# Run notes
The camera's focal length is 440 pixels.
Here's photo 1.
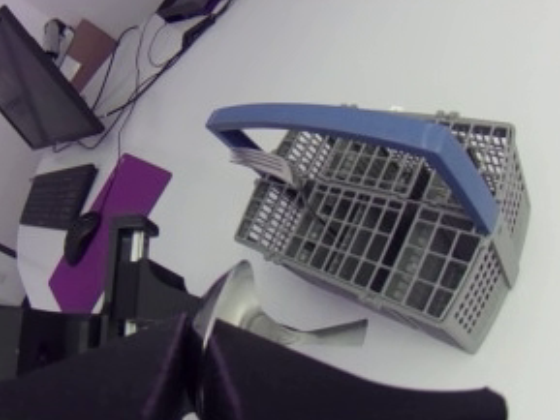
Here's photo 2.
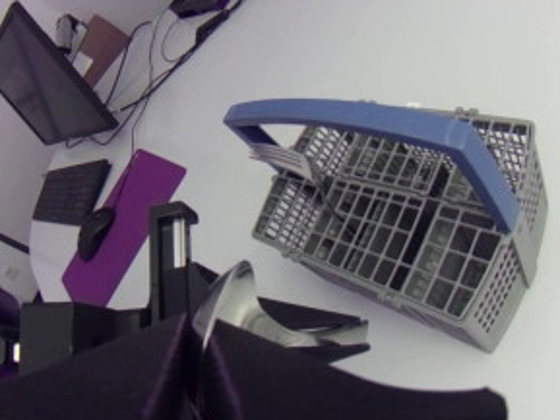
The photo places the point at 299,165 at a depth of 12.3 inches.
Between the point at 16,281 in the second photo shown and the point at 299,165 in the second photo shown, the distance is 117.3 inches.
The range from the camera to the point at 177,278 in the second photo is 7.9 inches.
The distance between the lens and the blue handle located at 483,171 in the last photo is 8.4 inches.
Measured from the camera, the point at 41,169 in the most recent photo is 99.9 inches away.
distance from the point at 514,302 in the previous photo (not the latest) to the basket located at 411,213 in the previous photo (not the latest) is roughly 5.3 inches
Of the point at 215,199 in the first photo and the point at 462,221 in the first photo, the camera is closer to the point at 462,221 in the first photo.
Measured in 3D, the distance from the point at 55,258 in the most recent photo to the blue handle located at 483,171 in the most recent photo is 40.6 inches.
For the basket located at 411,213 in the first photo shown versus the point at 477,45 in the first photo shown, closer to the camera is the basket located at 411,213 in the first photo shown.
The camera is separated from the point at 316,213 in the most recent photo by 14.5 inches.
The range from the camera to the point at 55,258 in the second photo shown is 39.0 inches.
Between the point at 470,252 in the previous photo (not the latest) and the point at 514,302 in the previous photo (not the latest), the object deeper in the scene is the point at 514,302 in the previous photo (not the latest).
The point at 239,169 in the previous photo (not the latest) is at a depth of 25.6 inches.
